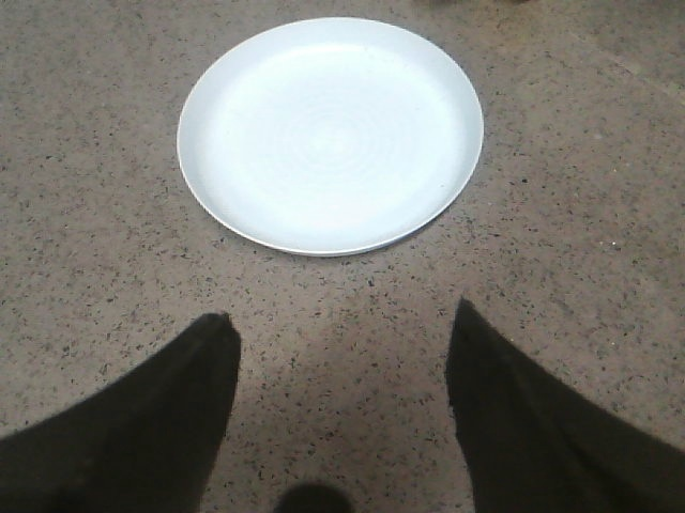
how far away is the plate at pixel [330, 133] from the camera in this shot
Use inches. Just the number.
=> 13.2
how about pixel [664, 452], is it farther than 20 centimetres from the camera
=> No.
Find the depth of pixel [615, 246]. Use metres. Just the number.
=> 0.288
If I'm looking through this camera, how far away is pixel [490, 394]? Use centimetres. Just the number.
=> 9.8
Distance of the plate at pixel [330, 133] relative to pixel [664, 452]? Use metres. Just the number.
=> 0.286
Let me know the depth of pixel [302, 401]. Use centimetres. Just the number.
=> 25.5
